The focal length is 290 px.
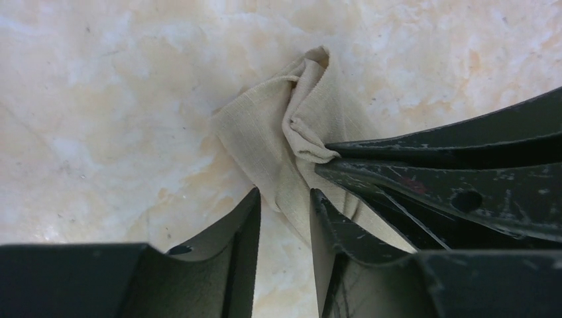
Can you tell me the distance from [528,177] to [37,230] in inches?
8.35

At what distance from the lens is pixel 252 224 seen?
4.14 inches

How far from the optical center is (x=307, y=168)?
0.167 metres

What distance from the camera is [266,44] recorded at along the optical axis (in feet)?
0.619

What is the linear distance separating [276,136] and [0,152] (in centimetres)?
14.1

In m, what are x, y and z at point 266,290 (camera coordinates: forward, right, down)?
(0.188, -0.013, 0.087)

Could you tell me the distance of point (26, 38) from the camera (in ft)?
0.482

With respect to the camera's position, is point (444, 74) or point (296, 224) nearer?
point (296, 224)

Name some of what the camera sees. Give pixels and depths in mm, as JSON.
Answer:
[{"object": "napkin", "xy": [265, 132], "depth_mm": 166}]

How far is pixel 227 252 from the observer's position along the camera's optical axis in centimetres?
7.2

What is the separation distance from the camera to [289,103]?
160 mm

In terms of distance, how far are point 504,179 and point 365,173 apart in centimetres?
5.2

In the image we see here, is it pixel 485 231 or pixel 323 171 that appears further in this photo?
pixel 323 171

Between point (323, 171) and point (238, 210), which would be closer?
point (238, 210)

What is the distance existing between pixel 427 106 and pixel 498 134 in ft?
0.484

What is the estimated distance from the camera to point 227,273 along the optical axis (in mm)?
63

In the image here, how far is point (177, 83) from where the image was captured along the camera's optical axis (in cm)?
17.1

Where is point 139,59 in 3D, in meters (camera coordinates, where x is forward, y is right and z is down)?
(0.164, -0.084, -0.058)
